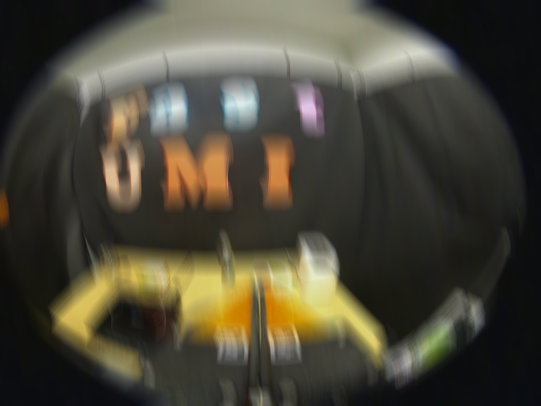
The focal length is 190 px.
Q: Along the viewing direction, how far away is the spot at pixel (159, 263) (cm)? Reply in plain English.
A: I'd say 73.2 centimetres.
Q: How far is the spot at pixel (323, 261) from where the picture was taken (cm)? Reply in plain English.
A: Close to 57.2 centimetres.
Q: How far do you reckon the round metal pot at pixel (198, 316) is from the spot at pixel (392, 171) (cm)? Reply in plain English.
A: 108.3 centimetres or so.
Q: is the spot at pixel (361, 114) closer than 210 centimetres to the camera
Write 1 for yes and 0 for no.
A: 1
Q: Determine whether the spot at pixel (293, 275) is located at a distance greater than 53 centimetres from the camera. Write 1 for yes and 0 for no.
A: 1
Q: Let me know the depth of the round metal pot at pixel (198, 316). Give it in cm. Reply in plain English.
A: The depth is 40.9 centimetres.
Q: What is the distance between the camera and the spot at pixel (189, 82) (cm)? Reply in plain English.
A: 71.0 centimetres, roughly.
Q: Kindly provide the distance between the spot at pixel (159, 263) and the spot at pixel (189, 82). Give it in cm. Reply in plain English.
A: They're about 111.1 centimetres apart.
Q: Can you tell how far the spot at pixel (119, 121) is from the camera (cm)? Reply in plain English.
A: 65.2 centimetres, roughly.
